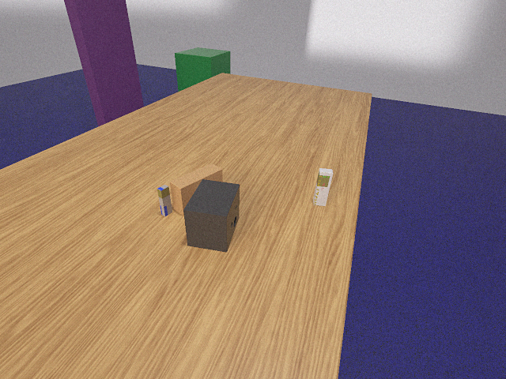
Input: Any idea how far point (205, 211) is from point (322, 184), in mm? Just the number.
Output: 225
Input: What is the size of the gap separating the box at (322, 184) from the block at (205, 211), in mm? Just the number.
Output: 146
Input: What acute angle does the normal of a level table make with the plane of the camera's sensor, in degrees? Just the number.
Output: 34
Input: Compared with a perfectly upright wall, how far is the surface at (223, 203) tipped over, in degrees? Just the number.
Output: 90
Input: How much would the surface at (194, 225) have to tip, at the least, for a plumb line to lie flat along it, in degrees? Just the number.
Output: 0
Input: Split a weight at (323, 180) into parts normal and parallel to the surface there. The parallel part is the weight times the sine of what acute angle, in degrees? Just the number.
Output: 90
